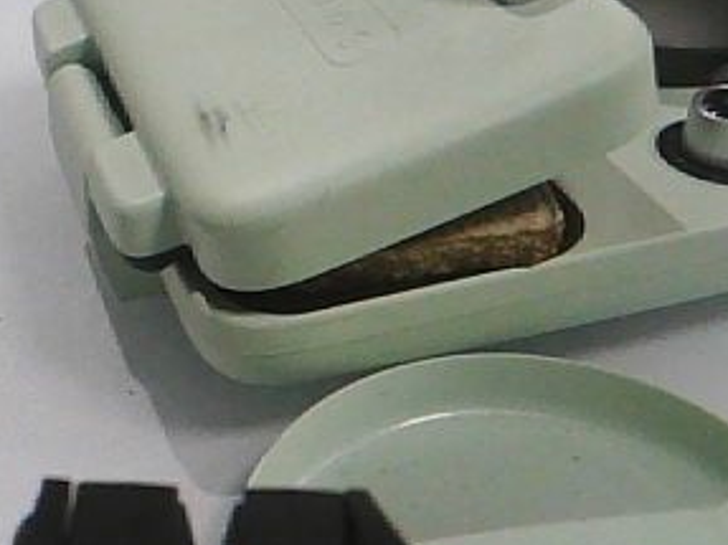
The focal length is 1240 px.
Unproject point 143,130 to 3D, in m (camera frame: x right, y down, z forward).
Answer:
(-0.078, -0.050, 0.434)

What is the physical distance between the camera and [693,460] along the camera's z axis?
430mm

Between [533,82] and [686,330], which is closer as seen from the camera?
[533,82]

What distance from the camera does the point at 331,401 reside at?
0.42m

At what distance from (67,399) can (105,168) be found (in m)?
0.09

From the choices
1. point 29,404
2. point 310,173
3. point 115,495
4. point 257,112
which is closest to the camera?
point 115,495

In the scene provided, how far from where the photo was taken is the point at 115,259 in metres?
0.47

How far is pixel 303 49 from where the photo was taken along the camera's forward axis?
441 millimetres

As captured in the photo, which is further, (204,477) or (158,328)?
(158,328)

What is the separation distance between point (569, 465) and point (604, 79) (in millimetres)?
130

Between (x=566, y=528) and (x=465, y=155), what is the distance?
0.12m

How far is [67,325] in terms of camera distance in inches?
19.31

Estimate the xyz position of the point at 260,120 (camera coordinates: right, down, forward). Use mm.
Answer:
(-35, -51, 414)

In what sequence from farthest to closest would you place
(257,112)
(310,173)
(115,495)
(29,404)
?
(29,404) > (257,112) > (310,173) > (115,495)

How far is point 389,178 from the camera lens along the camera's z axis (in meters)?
0.39

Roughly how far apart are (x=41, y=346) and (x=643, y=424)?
226mm

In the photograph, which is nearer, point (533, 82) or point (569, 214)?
point (533, 82)

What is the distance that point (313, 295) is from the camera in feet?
1.36

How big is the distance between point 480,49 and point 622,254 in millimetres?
89

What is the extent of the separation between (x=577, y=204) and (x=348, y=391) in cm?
11.2

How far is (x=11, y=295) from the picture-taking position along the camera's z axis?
0.51m

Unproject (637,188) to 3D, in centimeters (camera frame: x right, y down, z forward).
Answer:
(10.0, -3.1, 47.4)

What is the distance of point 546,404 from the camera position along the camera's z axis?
1.474 ft
